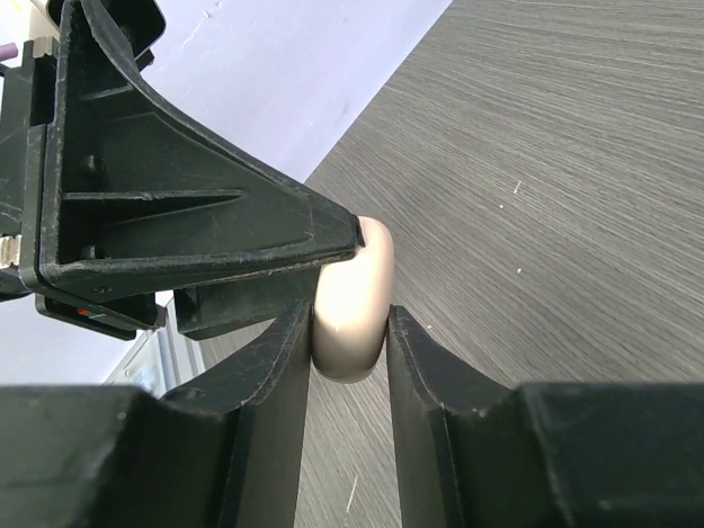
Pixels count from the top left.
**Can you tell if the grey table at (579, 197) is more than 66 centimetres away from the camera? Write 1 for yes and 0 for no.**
0

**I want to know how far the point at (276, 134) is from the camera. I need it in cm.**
54.2 centimetres

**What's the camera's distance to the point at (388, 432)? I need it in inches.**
11.7 inches

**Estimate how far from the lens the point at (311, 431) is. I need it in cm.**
34.3 centimetres

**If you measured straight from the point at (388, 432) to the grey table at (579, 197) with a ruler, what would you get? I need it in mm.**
200 millimetres

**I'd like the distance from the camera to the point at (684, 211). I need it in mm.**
237 millimetres

